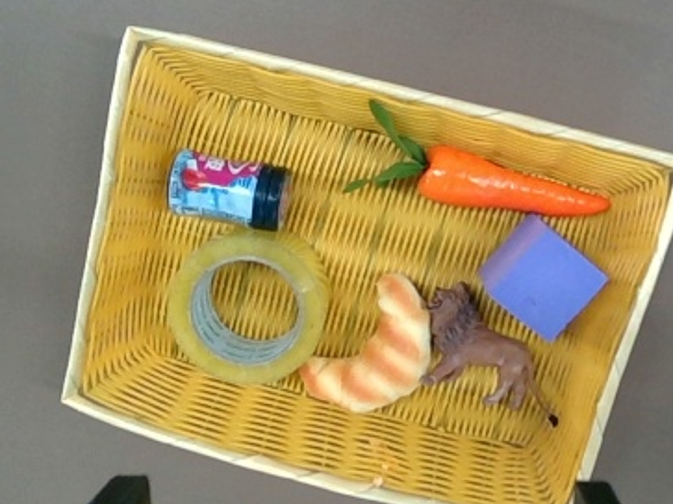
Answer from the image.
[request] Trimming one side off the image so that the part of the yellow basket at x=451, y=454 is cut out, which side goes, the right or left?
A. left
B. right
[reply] B. right
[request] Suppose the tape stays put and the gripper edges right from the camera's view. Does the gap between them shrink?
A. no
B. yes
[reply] A. no
